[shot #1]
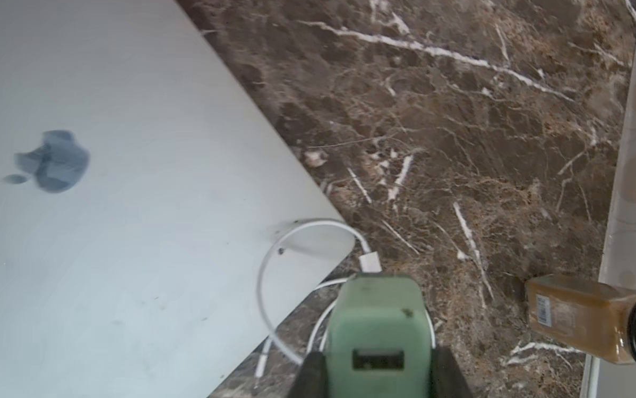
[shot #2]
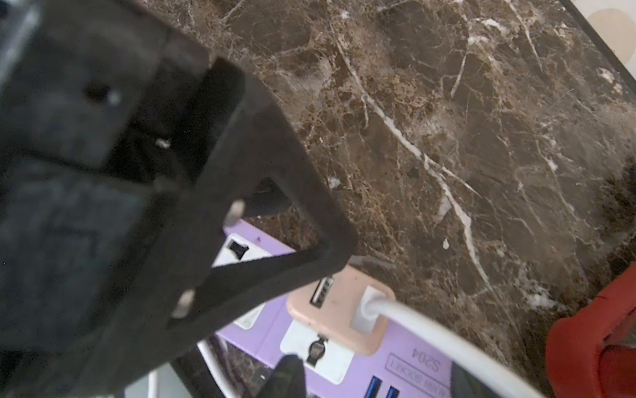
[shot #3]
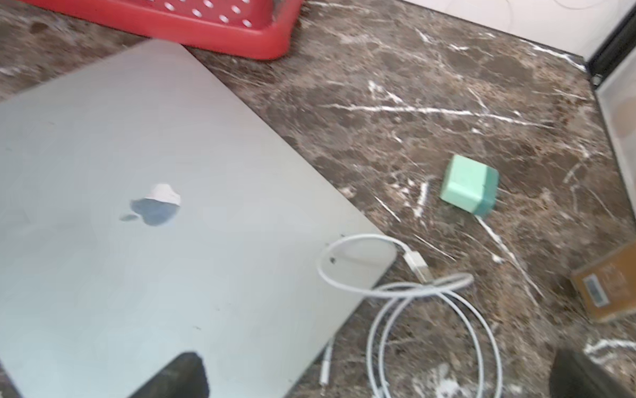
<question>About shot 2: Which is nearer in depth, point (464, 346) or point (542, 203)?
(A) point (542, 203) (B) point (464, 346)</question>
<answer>B</answer>
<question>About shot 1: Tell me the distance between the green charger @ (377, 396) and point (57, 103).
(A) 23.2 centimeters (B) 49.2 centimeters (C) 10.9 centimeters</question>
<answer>A</answer>
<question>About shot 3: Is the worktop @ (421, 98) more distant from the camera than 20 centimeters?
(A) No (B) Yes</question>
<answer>B</answer>
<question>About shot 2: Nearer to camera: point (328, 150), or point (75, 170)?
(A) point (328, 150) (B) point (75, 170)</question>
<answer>B</answer>
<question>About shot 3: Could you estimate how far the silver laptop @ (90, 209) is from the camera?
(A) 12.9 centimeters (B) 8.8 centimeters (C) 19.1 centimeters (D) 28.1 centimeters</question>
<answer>D</answer>
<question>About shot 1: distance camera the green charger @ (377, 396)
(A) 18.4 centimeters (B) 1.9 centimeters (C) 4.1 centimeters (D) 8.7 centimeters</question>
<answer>D</answer>
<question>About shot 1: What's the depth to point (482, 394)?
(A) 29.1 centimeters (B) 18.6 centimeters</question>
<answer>A</answer>
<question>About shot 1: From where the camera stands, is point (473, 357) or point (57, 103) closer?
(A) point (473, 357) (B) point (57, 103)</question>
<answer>B</answer>
